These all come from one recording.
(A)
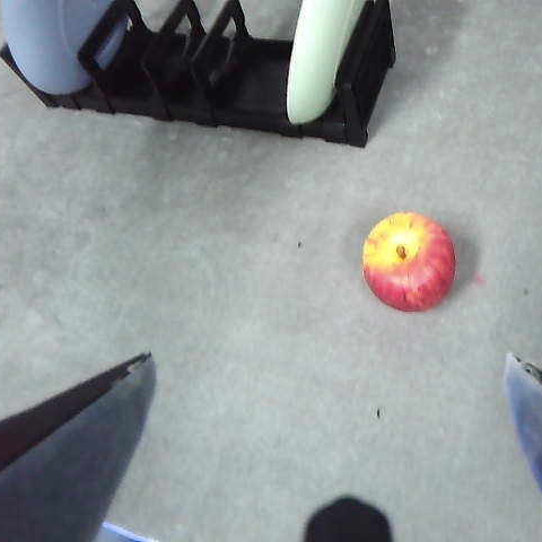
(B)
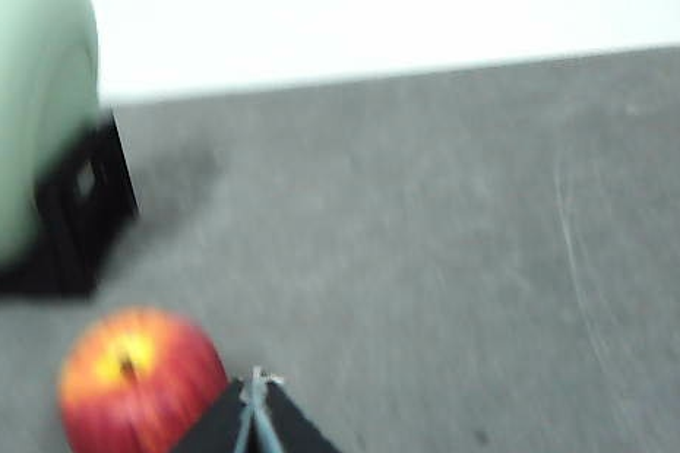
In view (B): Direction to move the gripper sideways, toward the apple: left.
